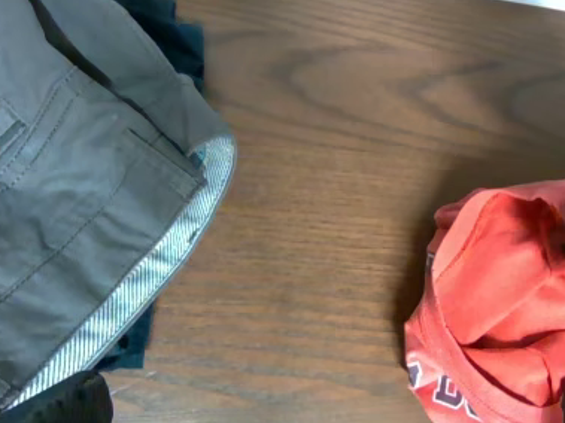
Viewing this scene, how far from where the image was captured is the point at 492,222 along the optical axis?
0.33 metres

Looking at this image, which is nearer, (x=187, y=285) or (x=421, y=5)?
(x=187, y=285)

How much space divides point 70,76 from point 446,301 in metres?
0.26

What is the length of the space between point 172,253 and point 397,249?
18.1 centimetres

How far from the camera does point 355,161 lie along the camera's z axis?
0.39 m

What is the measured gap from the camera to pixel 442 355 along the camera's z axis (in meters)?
0.30

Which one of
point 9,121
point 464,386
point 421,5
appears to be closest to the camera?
point 9,121

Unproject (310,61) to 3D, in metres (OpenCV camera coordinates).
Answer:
(0.024, -0.123, 0.401)

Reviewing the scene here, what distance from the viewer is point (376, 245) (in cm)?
37.9

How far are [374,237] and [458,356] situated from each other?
118mm

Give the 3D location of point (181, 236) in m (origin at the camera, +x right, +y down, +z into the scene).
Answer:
(-0.057, 0.014, 0.288)

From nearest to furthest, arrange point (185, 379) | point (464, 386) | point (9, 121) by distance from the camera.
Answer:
1. point (9, 121)
2. point (464, 386)
3. point (185, 379)

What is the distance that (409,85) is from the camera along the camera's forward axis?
1.348 ft

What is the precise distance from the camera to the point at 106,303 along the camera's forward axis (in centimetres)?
26.3

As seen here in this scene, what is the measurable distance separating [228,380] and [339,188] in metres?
0.17

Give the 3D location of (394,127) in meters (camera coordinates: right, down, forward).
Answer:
(0.094, -0.071, 0.401)

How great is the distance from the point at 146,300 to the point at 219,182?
0.08 meters

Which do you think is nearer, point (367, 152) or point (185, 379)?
point (185, 379)

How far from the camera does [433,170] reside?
0.40m

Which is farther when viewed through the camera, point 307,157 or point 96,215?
point 307,157

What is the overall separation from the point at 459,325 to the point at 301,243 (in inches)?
5.11

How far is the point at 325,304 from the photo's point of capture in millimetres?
364

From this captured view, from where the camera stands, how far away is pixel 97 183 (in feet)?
0.91
